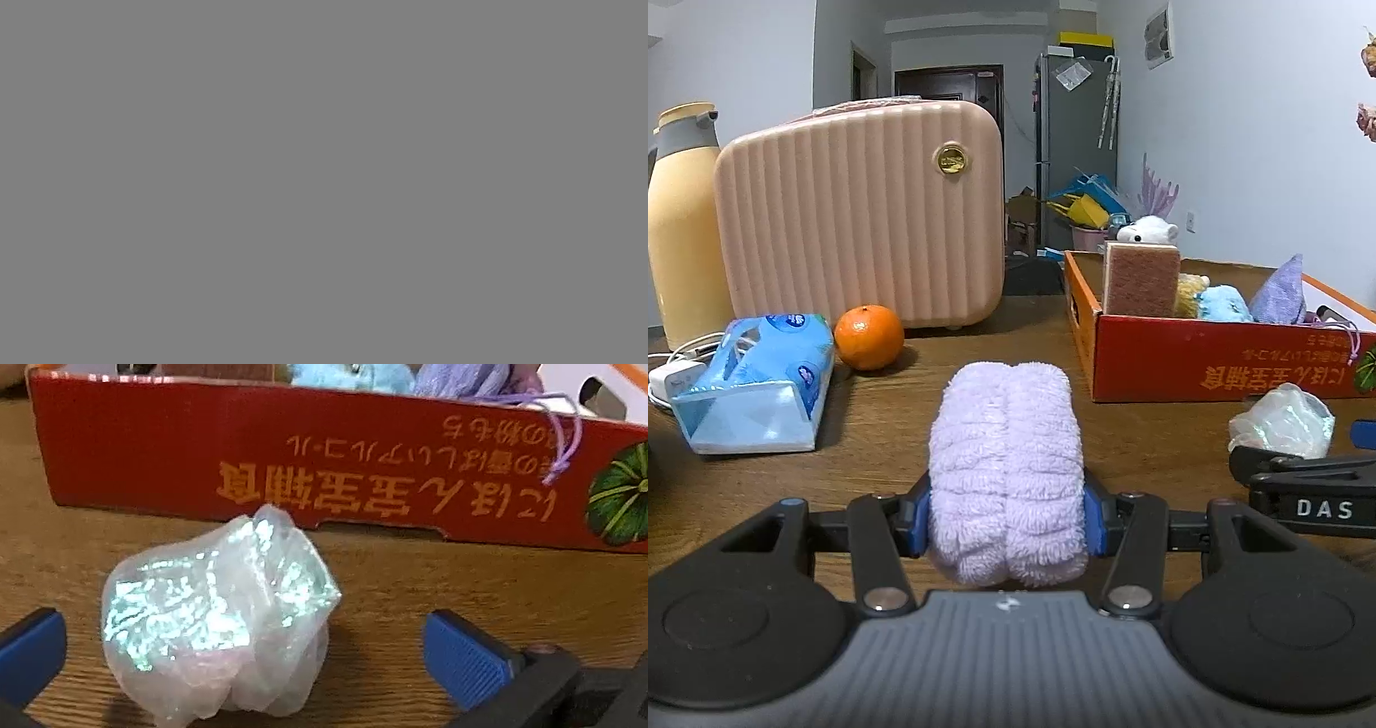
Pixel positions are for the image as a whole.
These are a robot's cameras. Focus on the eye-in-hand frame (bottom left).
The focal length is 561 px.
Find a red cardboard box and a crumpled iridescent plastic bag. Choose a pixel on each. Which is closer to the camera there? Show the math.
Red cardboard box: pixel (367, 471), depth ≈ 23.1 cm
Crumpled iridescent plastic bag: pixel (221, 620), depth ≈ 13.6 cm
Depths: 13.6 < 23.1
Answer: crumpled iridescent plastic bag
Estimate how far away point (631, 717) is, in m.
0.060
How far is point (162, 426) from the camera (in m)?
0.234
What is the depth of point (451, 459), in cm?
22.1
